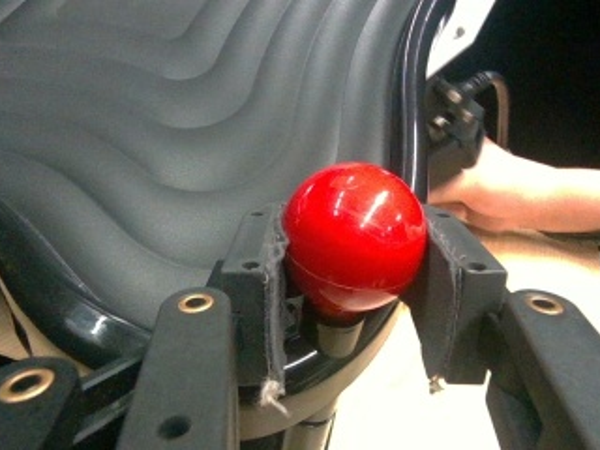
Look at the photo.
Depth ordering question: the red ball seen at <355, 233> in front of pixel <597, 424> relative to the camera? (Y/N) N.
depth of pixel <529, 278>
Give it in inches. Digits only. 12.4
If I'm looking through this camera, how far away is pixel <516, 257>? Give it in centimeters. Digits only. 33.7
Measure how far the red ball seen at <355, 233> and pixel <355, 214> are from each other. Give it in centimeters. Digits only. 0.4
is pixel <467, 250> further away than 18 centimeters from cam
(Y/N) N.
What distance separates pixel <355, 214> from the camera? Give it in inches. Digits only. 3.3
